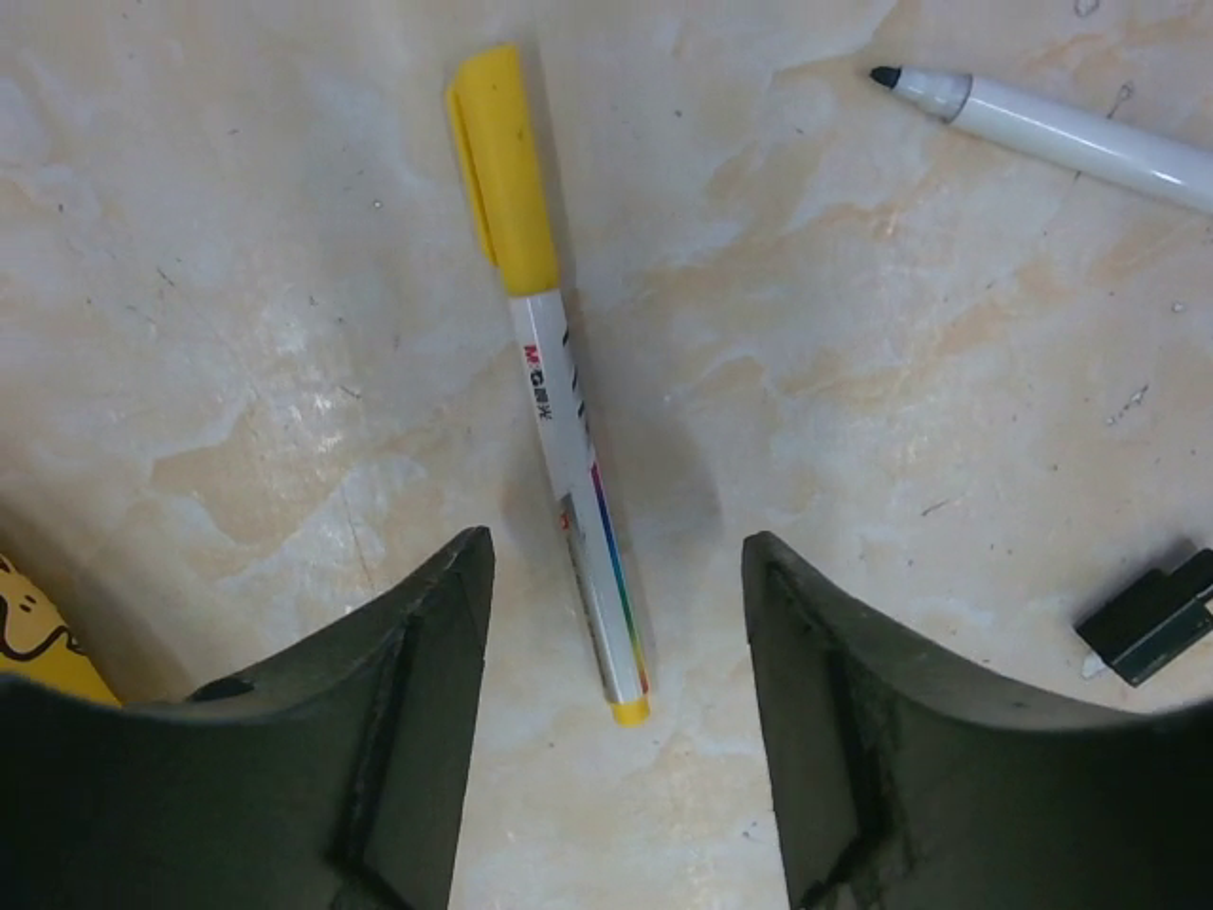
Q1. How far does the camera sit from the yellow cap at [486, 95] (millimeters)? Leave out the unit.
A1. 127

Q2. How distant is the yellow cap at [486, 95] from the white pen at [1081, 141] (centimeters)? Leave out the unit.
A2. 10.8

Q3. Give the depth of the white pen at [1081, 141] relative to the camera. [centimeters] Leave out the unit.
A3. 13.4

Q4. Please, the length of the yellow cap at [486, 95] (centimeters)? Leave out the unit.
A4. 4.1

